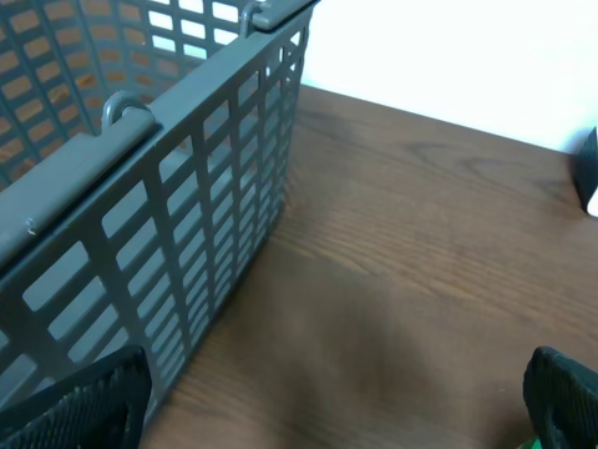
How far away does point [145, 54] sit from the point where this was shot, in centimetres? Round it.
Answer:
42 centimetres
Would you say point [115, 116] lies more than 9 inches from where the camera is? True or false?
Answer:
false
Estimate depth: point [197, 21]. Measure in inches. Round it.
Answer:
15 inches
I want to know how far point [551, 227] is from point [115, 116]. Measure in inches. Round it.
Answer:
21 inches
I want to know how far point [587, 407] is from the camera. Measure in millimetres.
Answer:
68 millimetres
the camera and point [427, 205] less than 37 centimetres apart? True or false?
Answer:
false
